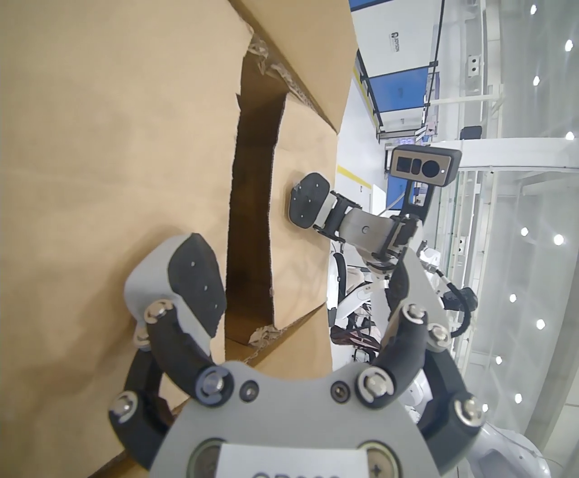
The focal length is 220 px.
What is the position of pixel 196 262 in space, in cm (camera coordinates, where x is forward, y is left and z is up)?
(10.2, 4.6, -1.1)

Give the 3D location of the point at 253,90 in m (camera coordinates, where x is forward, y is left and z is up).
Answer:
(0.186, 0.037, 0.131)

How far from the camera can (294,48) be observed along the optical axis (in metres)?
0.16

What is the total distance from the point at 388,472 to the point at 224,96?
165 mm

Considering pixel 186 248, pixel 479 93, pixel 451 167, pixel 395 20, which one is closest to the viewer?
pixel 186 248

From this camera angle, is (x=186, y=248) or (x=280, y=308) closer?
(x=186, y=248)

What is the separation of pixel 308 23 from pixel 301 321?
28.0 centimetres

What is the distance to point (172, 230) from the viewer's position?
10.5 cm

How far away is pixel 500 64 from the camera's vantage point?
3.96 m

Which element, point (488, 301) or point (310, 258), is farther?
point (488, 301)

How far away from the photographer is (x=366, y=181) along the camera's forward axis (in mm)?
4228

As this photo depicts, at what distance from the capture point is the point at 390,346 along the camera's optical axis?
0.07 metres

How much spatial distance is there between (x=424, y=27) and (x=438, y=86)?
3.02m

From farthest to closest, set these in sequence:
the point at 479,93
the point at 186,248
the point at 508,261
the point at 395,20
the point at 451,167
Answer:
the point at 508,261 > the point at 479,93 > the point at 395,20 > the point at 451,167 > the point at 186,248

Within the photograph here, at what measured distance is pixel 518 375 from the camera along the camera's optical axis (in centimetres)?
432.3

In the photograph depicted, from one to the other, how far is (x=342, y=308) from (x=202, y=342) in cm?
219.2

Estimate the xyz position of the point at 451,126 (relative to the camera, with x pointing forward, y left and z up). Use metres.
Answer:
(4.919, -3.721, 2.677)

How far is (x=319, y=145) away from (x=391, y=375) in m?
0.23

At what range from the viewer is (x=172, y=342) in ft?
0.22

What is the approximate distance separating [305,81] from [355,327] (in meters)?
2.78

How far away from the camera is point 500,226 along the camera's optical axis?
5277 mm

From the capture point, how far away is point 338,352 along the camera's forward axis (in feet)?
11.38

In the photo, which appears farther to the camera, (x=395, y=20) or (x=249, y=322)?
(x=395, y=20)
